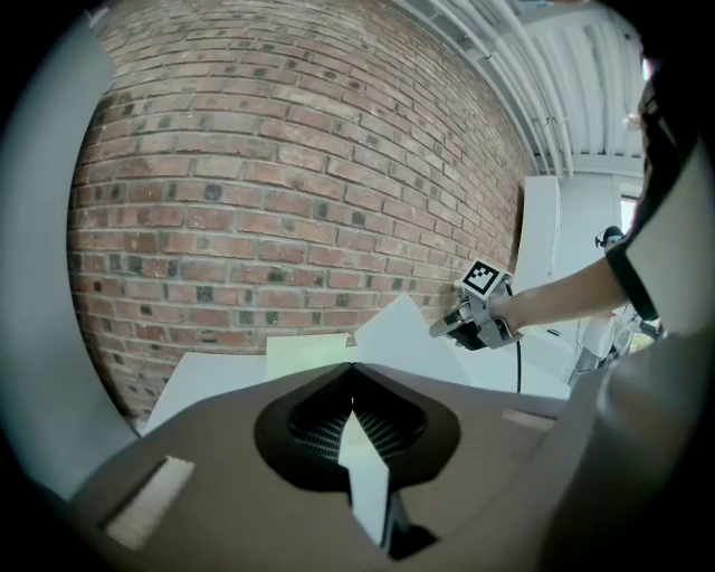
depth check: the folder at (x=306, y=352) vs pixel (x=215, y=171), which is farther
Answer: It would be the folder at (x=306, y=352).
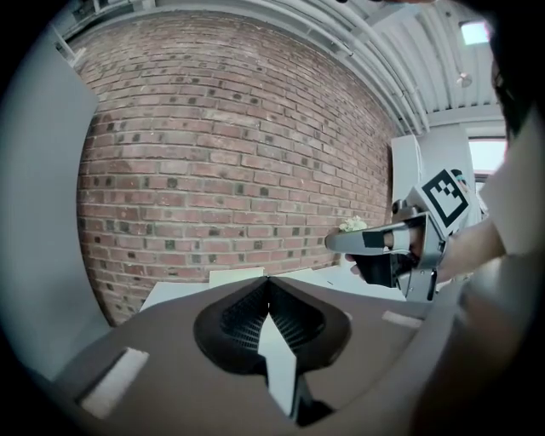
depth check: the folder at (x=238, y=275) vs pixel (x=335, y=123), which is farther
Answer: It would be pixel (x=335, y=123).
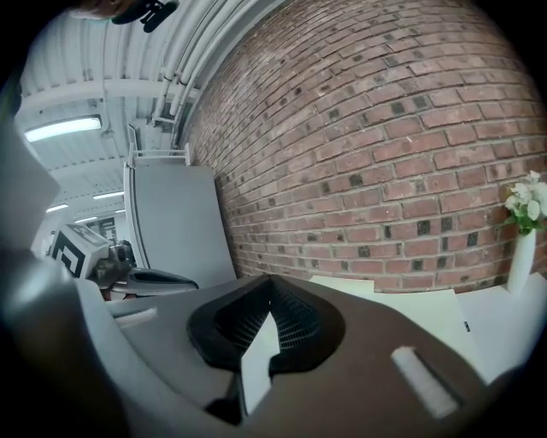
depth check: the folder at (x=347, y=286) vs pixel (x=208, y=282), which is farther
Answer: It would be pixel (x=208, y=282).
